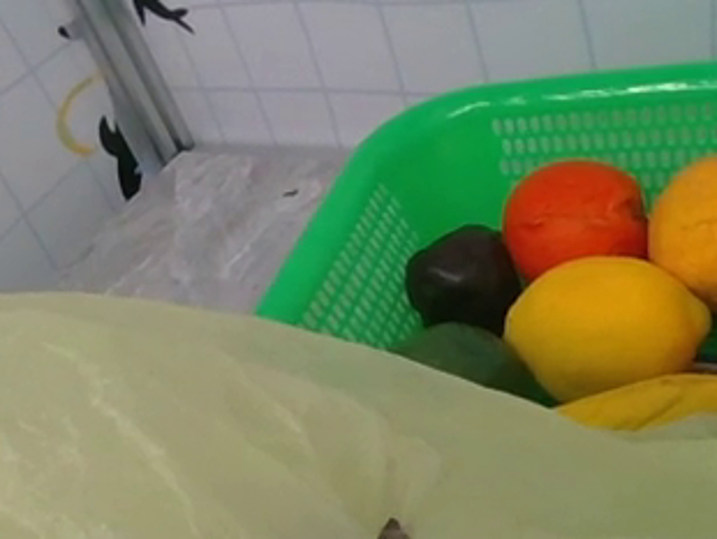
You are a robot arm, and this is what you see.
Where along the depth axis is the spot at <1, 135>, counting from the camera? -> 71.7cm.
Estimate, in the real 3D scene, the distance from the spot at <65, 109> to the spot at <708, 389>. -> 58.9cm.
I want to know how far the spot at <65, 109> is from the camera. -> 76.4cm.
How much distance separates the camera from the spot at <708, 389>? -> 36.2cm.
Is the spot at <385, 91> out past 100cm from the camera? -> No.
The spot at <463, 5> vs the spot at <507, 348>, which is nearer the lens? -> The spot at <507, 348>.
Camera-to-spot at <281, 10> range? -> 67.7cm.
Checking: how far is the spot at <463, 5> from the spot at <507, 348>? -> 27.2cm.
